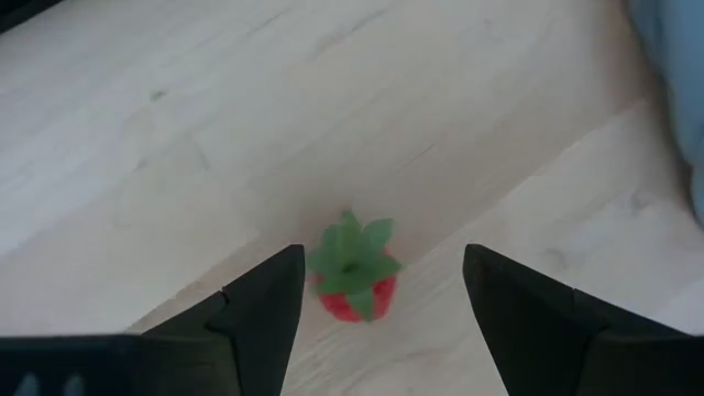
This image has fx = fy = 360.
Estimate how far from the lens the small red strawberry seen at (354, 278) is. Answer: Roughly 0.136 metres from the viewpoint.
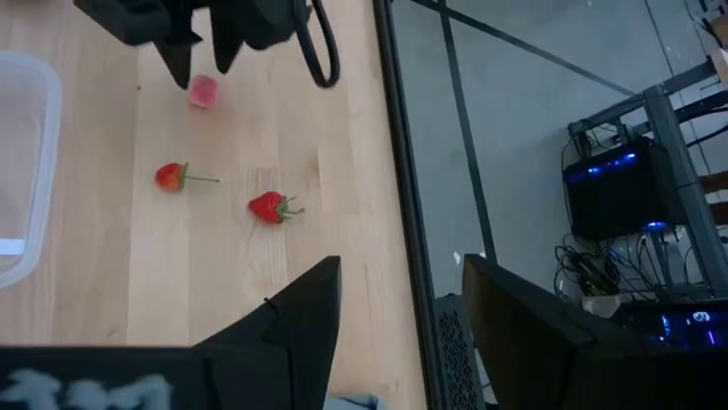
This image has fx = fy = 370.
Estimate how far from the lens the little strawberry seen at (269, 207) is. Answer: Roughly 0.369 metres from the viewpoint.
